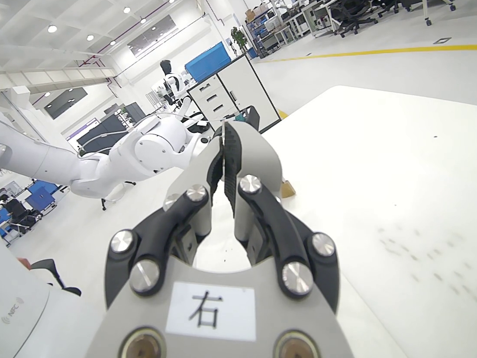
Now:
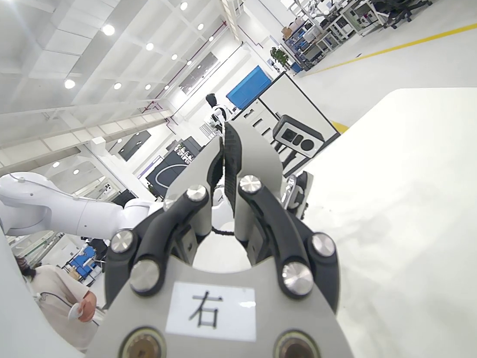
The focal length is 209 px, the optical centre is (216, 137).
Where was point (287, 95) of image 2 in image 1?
[244, 77]
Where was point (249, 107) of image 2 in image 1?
[206, 81]
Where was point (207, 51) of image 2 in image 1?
[165, 13]
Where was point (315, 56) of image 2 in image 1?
[271, 46]
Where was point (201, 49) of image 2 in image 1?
[159, 9]
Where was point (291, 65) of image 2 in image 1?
[248, 49]
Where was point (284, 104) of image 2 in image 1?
[239, 85]
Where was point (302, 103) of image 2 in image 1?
[253, 86]
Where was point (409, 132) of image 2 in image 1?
[342, 120]
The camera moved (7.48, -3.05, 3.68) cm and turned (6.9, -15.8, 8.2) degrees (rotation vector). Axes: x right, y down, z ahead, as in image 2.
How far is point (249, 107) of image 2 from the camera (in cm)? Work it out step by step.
Same point in image 1: (206, 81)
Lens distortion: small
With the camera's turn undone = (206, 81) rotated by (-6.9, 15.8, -8.2) degrees = (258, 104)
Shift in x = 258 - 249 = 9 px, too small to triangulate
Depth by eye ≈ 192.4 cm
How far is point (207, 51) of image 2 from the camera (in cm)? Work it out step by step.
Same point in image 1: (165, 13)
Lens distortion: small
With the camera's turn undone = (165, 13) rotated by (-6.9, 15.8, -8.2) degrees = (211, 52)
Shift in x = 211 - 207 = 4 px, too small to triangulate
Depth by eye ≈ 617.3 cm
